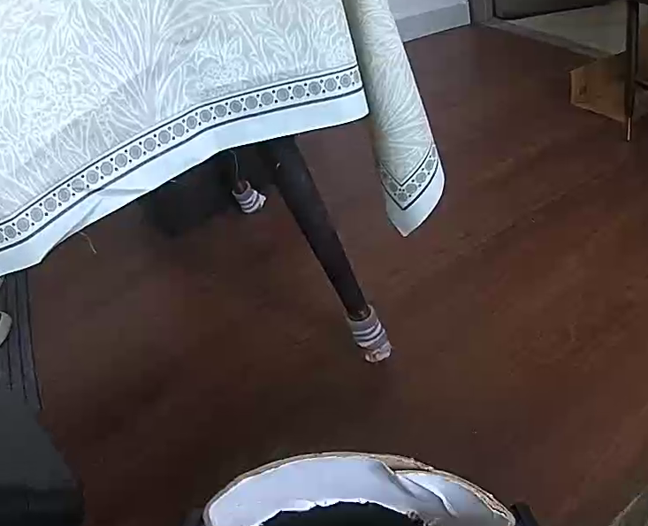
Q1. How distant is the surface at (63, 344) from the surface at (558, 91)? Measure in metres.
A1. Best guess: 1.467 m.

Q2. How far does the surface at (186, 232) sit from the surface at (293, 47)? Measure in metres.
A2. Roughly 0.831 m in a straight line.

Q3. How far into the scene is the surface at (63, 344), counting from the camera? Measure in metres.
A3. It's 1.017 m away.

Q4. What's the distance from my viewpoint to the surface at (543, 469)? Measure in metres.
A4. 0.629 m.

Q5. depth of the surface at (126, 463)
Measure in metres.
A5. About 0.769 m from the camera.

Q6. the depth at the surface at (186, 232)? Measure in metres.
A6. The depth is 1.208 m.

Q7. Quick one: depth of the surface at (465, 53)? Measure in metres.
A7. Roughly 1.803 m from the viewpoint.

